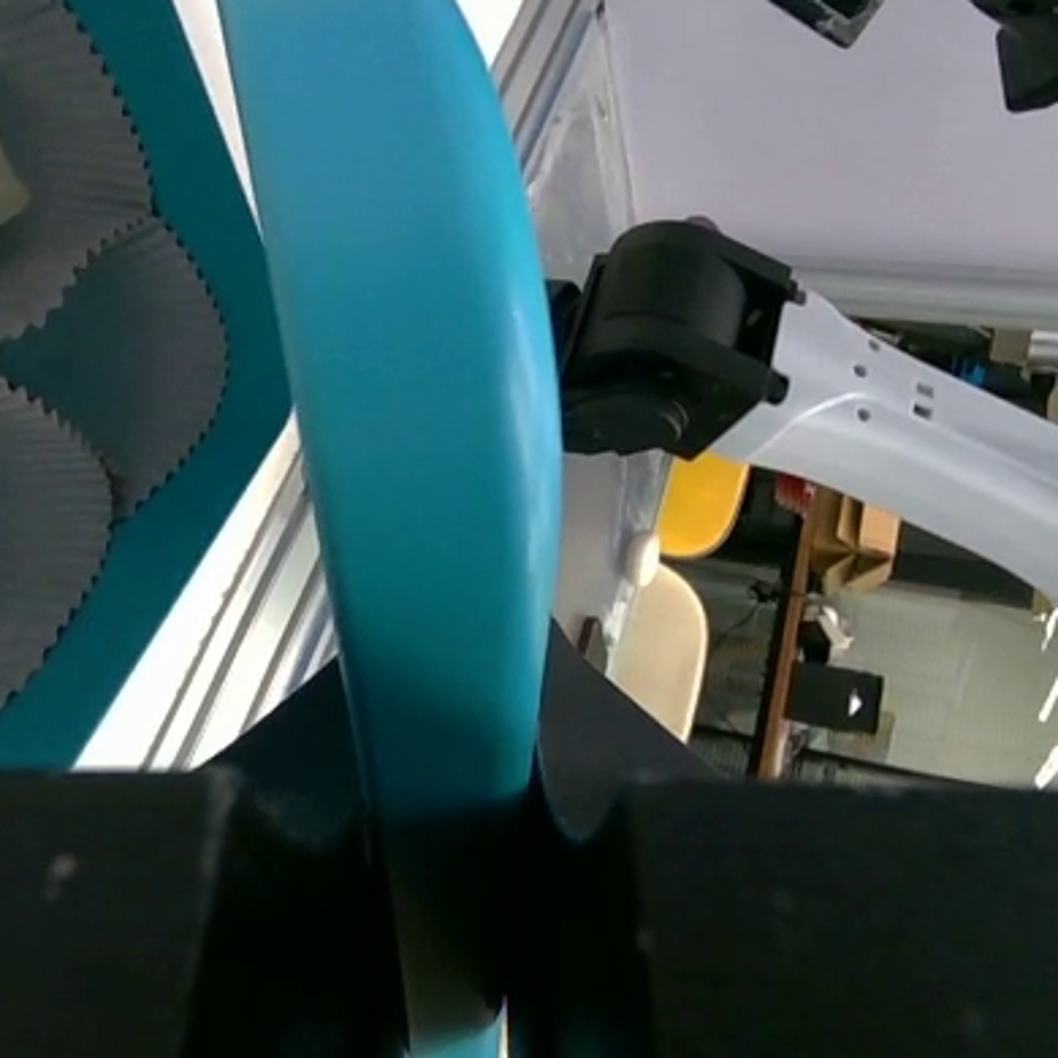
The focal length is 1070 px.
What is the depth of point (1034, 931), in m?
0.031
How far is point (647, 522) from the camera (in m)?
0.962
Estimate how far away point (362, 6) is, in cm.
5.8
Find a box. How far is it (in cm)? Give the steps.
Pixel: (850, 530)
Endpoints: (811, 538), (894, 554)
Apparent size = √((894 − 811)² + (554 − 538)²) = 85 px
Physical size ≈ 23.3 cm
Distance from the camera = focal length × physical size ÷ apparent size = 1070 × 23.3 ÷ 85 = 293.3 cm
